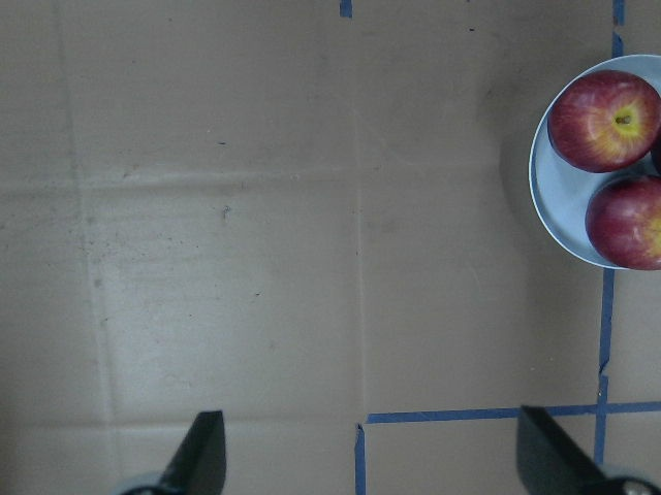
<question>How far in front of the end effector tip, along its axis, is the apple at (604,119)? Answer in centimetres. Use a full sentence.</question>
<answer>The remaining forward travel before the fingers are even with the apple at (604,119) is 21.2 centimeters.</answer>
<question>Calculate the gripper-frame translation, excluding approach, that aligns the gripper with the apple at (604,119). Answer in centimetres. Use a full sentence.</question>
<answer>Relative to where the gripper currently aims, the apple at (604,119) lies 18.9 centimeters right and 13.1 centimeters up.</answer>
